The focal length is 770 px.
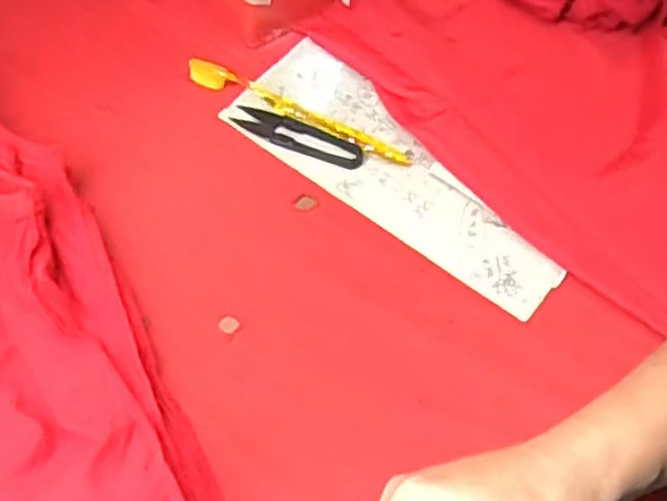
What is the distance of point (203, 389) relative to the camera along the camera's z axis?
0.45 meters

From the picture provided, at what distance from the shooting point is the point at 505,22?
0.59 meters

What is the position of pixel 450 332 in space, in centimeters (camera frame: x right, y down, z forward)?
(7.1, 5.0, 47.2)

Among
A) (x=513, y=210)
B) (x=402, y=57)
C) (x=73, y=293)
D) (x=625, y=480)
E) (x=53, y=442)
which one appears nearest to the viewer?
(x=625, y=480)

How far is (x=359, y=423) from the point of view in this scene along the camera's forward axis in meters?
0.45

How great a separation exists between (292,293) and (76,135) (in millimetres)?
203

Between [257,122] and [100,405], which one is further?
[257,122]

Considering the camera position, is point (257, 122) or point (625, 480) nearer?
point (625, 480)

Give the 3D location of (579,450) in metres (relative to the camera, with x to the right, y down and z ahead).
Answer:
(0.098, 0.080, 0.313)

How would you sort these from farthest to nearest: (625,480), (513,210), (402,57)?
1. (402,57)
2. (513,210)
3. (625,480)

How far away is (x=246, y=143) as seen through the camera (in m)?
0.54

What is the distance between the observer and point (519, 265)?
0.49m

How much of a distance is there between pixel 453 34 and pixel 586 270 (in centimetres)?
20.8

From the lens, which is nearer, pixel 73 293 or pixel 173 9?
pixel 73 293

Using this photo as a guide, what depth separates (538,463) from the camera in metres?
0.31

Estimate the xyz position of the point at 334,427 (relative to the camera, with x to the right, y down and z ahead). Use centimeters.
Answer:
(0.0, 10.3, 44.9)

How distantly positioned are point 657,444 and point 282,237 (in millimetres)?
265

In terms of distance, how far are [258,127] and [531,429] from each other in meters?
0.27

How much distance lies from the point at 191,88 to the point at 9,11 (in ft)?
0.56

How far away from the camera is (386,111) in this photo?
543mm

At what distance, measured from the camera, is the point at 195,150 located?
21.26 inches

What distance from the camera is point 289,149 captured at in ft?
1.75

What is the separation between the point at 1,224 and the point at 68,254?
43 millimetres
